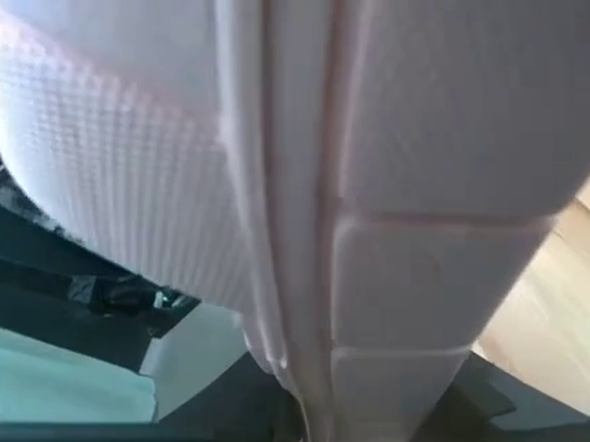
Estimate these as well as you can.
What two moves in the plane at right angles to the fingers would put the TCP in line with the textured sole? 9 millimetres to the left / 48 millimetres up
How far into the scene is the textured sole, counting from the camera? around 47 millimetres
